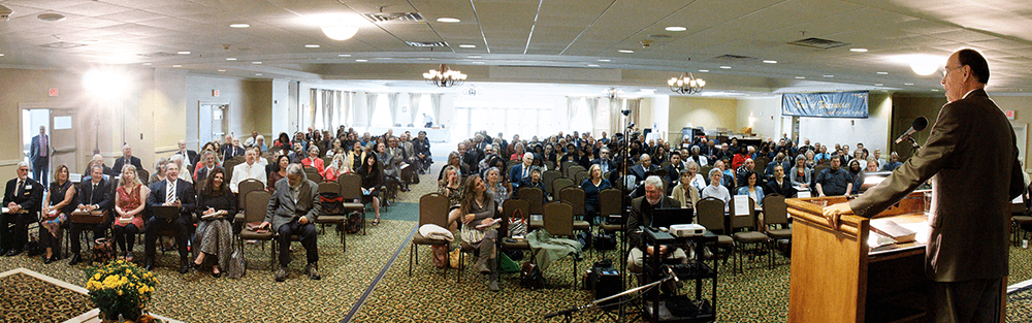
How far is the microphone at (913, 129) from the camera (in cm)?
291.0
